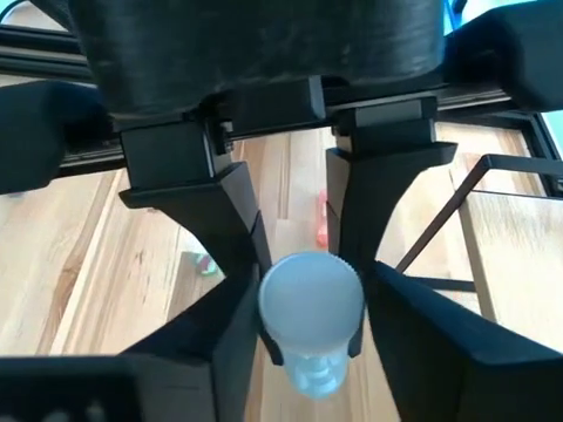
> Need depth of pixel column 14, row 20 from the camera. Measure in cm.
52.2 centimeters
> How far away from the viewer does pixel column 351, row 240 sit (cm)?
13.0 centimeters
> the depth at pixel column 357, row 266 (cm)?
13.4 centimeters
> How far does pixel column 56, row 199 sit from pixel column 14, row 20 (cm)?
32.2 centimeters
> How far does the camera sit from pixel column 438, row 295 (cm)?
8.1 centimeters
